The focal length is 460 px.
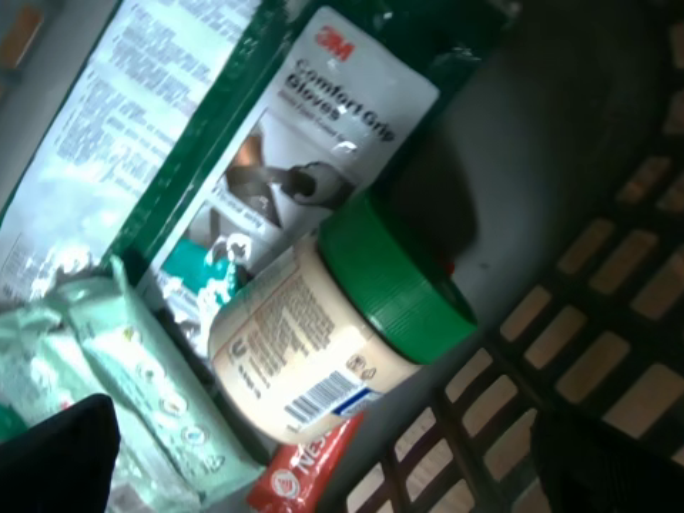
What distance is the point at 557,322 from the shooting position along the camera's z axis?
0.179 metres

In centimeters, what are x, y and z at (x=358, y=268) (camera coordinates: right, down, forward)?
(0.5, 0.4, 14.8)

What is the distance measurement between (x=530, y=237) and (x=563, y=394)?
2.90 inches

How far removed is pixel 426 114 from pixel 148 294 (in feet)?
0.484

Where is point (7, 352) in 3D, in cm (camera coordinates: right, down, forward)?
(-14.6, 4.2, 19.3)

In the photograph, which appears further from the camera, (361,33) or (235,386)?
(361,33)

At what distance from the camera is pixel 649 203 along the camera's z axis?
17.8 cm

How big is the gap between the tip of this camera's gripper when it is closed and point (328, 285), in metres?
0.061

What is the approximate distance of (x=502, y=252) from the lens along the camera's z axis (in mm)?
208

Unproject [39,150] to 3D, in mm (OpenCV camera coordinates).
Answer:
(-135, -47, 199)

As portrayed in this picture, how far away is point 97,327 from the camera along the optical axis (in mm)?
192

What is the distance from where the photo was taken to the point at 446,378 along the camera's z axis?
212mm

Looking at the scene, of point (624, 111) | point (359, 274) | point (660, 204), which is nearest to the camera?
point (359, 274)

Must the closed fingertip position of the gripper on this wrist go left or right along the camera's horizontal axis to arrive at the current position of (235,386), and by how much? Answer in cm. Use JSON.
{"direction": "left", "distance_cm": 3.2}

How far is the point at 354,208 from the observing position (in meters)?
0.159

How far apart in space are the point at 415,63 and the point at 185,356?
167 millimetres

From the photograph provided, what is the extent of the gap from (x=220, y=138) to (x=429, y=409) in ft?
0.492

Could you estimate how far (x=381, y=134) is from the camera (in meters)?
0.197

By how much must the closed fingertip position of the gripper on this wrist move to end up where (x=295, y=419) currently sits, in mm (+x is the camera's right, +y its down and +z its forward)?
(-11, 23, 66)

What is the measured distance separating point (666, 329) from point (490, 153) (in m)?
0.094

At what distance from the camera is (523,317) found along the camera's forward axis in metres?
0.196

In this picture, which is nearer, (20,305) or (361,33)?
(361,33)

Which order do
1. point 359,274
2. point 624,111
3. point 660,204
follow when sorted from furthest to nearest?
point 624,111 → point 660,204 → point 359,274

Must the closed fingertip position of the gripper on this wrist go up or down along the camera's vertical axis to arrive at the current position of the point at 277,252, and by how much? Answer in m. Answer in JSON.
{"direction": "up", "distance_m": 0.035}

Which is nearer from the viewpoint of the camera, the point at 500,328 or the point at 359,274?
the point at 359,274

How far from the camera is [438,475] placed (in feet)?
0.587

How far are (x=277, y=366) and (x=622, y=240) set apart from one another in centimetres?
13.7
